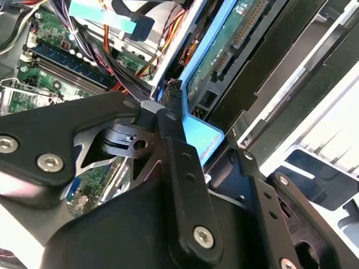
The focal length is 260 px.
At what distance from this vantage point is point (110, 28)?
31.2 centimetres

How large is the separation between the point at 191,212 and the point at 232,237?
0.063 feet

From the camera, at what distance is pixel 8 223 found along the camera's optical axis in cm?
6.1

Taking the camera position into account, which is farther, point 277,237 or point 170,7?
point 170,7

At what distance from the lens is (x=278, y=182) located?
0.375 feet

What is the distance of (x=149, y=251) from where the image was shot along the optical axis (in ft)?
0.20

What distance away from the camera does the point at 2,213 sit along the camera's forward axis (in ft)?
0.20

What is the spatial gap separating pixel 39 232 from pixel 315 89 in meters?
0.17

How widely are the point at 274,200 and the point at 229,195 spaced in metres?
0.02

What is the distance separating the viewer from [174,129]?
0.363 feet

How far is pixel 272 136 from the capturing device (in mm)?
190

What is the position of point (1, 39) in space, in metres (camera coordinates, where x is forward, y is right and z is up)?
(0.308, -0.220, 0.117)

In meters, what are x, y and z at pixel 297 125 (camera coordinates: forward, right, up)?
(0.185, 0.084, 0.007)

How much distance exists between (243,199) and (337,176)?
16.18 inches

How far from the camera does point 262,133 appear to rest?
0.625ft

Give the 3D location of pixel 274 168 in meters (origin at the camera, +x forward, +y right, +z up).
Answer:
(0.414, 0.153, -0.054)

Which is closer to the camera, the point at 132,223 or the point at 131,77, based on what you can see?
the point at 132,223

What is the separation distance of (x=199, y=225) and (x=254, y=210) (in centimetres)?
2.9

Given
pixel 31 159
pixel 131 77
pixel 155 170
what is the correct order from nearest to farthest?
1. pixel 31 159
2. pixel 155 170
3. pixel 131 77

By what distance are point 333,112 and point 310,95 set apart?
245 millimetres

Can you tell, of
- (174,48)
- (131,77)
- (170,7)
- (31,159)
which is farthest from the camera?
(170,7)

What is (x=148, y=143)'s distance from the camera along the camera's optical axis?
0.12 m

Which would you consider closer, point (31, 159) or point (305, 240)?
point (31, 159)
